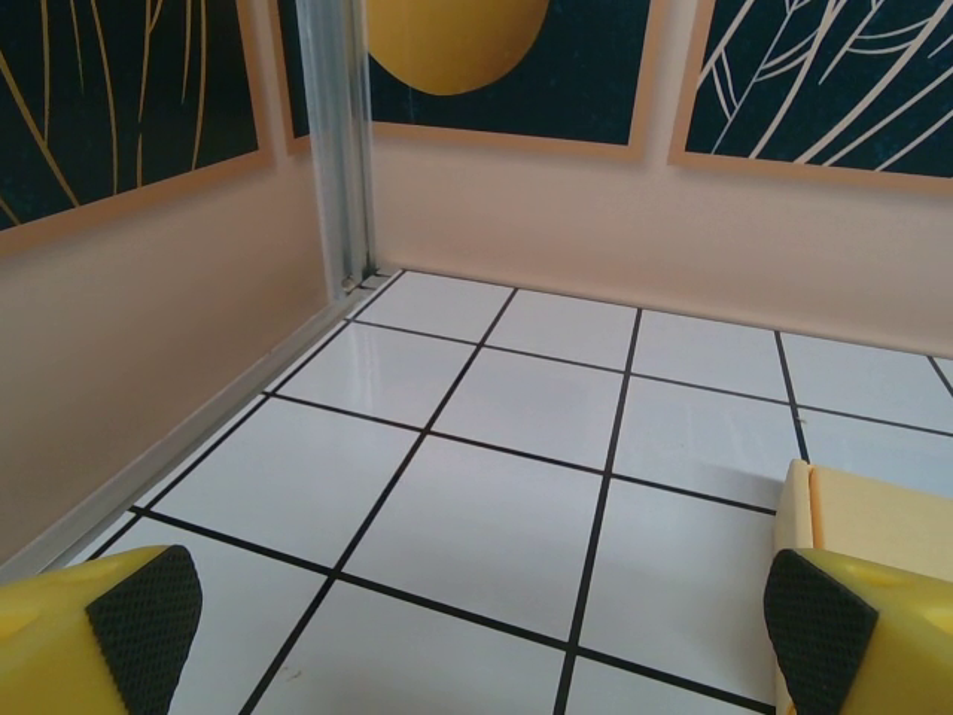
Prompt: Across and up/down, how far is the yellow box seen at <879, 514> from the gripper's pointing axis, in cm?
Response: 15.3 centimeters to the right and 7.9 centimeters down.

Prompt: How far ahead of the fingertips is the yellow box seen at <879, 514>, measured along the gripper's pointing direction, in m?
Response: Approx. 0.105 meters.

